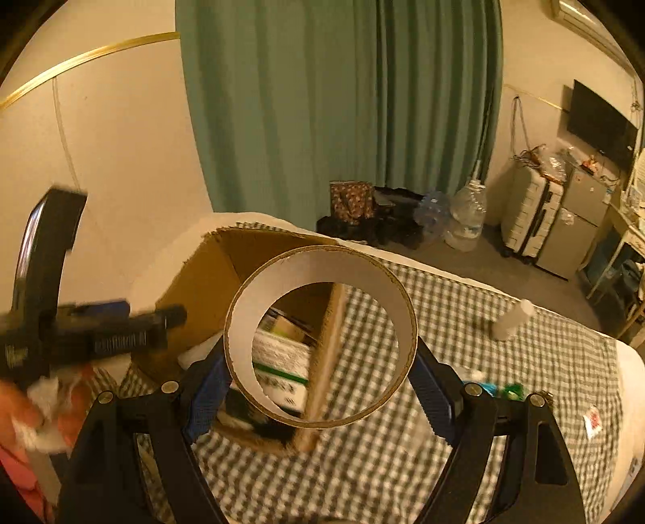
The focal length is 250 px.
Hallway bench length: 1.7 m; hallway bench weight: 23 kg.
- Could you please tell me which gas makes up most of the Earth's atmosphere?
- Nitrogen makes up most of the Earth's atmosphere.
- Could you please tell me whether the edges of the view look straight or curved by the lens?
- They look curved, as if the photo was taken with a wide-angle or fisheye lens.
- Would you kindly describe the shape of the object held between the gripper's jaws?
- It is a round, hollow ring, like a roll of tape.
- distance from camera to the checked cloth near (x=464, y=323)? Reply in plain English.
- About 0.393 m.
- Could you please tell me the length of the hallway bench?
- The hallway bench is 1.7 m long.
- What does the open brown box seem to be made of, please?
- It seems to be made of cardboard.
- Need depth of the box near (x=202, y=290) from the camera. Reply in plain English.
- It's roughly 0.372 m from the lens.
